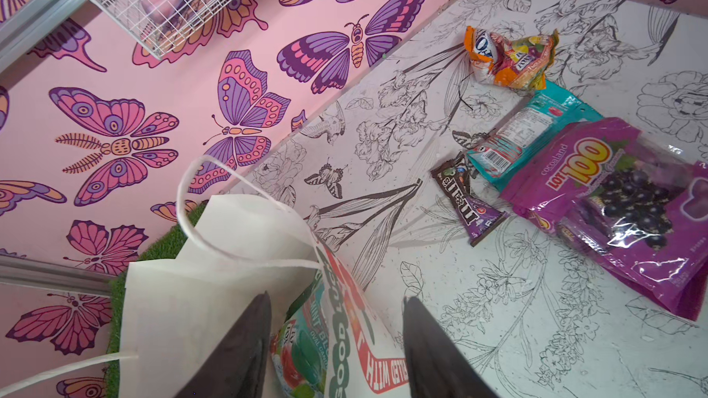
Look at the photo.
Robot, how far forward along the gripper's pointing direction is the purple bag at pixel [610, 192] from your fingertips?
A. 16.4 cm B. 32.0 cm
A. 16.4 cm
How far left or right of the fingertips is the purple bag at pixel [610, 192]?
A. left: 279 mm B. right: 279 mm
B. right: 279 mm
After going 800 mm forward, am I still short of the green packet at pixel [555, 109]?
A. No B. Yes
A. No
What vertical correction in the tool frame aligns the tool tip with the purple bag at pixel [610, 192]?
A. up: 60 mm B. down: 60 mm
B. down: 60 mm
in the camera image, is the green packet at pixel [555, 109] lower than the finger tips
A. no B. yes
A. no
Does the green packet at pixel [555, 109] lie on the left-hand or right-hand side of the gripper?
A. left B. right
B. right
